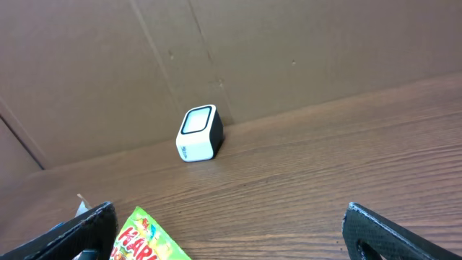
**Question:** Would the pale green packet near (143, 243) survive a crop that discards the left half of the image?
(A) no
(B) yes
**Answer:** (A)

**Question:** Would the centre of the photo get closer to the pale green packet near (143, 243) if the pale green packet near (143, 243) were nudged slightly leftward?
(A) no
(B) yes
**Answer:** (A)

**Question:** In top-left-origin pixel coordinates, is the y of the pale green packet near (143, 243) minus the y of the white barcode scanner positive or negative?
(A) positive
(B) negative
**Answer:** (A)

